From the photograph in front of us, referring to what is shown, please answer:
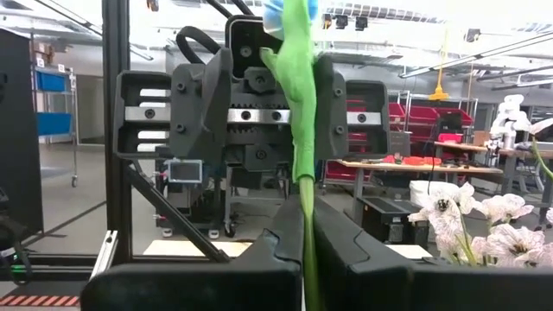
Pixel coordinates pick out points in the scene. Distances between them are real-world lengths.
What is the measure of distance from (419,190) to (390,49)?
9.387 feet

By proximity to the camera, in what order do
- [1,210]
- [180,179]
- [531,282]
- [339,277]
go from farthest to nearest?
[180,179] → [1,210] → [339,277] → [531,282]

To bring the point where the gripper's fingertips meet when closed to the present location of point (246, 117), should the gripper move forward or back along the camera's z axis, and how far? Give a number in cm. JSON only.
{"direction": "forward", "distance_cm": 7.0}

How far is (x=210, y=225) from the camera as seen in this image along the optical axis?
2.77 meters

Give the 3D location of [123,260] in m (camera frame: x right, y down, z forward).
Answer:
(-0.310, 0.207, 0.558)

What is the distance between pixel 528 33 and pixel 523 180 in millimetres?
2302

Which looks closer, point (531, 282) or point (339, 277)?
point (531, 282)

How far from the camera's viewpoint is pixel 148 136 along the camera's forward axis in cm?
17.8

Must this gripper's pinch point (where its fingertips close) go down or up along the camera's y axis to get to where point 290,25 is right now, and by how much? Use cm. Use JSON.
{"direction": "up", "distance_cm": 7.2}

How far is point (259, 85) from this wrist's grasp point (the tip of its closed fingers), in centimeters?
10.7

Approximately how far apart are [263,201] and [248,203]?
0.34 m

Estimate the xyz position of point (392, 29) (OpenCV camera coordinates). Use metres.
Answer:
(1.798, -2.002, 4.370)

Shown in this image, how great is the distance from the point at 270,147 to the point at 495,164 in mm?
3969

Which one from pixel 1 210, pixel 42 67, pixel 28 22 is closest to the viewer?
pixel 1 210

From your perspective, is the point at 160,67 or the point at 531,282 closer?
the point at 531,282

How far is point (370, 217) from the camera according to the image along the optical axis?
230.8 cm

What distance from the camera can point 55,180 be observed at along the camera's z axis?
418.9 centimetres

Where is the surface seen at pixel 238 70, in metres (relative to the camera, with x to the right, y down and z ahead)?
(-0.028, -0.063, 0.203)

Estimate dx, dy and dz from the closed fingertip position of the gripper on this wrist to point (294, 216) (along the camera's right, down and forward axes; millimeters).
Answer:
(-6, -1, -26)

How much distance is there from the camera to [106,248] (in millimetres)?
527

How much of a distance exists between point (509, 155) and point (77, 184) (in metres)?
5.66

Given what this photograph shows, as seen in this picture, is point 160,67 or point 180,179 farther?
point 160,67

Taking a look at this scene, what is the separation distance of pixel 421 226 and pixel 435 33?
3.58 meters

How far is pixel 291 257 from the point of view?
0.199 ft

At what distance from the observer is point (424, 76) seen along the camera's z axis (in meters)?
4.73

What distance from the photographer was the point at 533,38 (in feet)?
13.19

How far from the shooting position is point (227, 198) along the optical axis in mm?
2887
